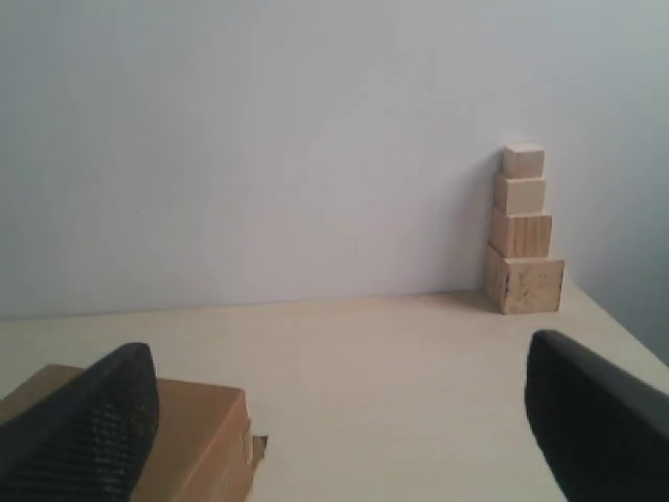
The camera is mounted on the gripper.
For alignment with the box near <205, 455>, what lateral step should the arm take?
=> Roughly 8.9 cm to the left.
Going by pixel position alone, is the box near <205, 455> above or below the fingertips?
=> The box near <205, 455> appears below the fingertips in the 2D image.
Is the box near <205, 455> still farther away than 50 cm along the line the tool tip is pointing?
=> no
